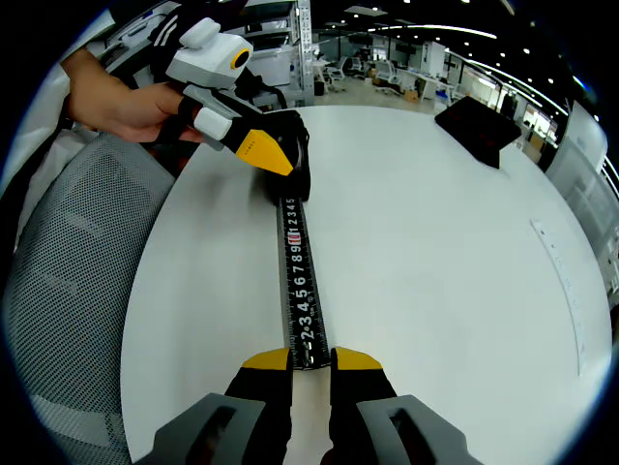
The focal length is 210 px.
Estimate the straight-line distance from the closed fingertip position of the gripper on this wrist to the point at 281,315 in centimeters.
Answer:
3.7

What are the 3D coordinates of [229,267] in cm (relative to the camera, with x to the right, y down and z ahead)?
(-7.6, 2.0, 17.7)

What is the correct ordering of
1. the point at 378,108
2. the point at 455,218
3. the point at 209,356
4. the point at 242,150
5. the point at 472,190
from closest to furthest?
1. the point at 209,356
2. the point at 242,150
3. the point at 455,218
4. the point at 472,190
5. the point at 378,108

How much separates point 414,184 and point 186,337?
1.004ft

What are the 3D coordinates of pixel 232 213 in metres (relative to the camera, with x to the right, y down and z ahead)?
(-0.091, -0.037, 0.219)

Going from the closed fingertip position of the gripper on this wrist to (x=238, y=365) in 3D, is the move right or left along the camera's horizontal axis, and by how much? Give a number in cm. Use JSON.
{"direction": "left", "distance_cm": 5.8}

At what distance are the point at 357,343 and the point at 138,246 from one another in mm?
290

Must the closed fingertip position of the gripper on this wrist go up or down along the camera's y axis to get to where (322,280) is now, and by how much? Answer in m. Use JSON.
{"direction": "up", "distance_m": 0.034}

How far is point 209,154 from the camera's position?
32.5 centimetres

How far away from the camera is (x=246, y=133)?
144 mm

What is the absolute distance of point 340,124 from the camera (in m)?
0.371

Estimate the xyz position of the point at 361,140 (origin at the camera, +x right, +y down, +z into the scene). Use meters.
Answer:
(0.085, -0.185, 0.318)

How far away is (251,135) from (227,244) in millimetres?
107

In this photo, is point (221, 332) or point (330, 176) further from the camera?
point (330, 176)

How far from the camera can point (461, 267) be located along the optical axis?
159mm

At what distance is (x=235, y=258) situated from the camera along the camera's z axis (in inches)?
7.19

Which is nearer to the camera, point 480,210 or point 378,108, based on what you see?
point 480,210

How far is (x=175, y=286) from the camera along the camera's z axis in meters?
0.166

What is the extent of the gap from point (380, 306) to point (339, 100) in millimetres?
3290

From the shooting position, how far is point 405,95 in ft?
9.436

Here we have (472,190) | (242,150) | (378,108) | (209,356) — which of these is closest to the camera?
(209,356)

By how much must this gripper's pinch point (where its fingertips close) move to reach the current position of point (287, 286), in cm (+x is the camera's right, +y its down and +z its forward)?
(-2.2, -3.3, 1.8)

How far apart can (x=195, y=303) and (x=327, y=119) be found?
0.428m

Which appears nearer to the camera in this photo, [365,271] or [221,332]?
[221,332]

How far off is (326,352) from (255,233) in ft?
0.440

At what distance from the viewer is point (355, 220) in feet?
0.667

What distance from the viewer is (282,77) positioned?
3.145ft
